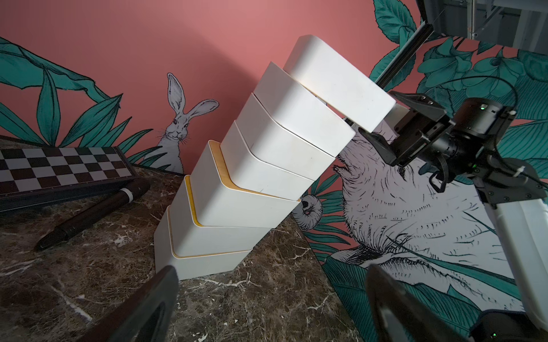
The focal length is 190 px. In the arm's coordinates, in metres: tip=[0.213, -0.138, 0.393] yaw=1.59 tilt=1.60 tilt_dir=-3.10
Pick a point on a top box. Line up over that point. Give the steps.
Top box: pixel (318, 68)
Where the gripper would land: below the image
Offset right in the image ≈ 0.003 m
Offset up in the image ≈ 0.224 m
Image right, in the arm's axes = (cos(yaw), sin(yaw)) = (cos(1.59), sin(1.59)) = (-0.019, 1.000)
Image up, in the arm's axes = (-sin(yaw), cos(yaw)) = (-1.000, -0.019)
Move = offset right × image right + offset up × image up = 0.003 × (-0.019, 1.000) + 0.224 × (-1.000, -0.019) = (-0.224, -0.001) m
Target = tip + move = (0.213, -0.138) + (-0.224, -0.001) = (-0.011, -0.139) m
Distance to move = √((-0.224)² + (-0.001)²) = 0.224 m
Lined up to begin with (within 0.02 m)? 0.224 ≥ 0.02, so no
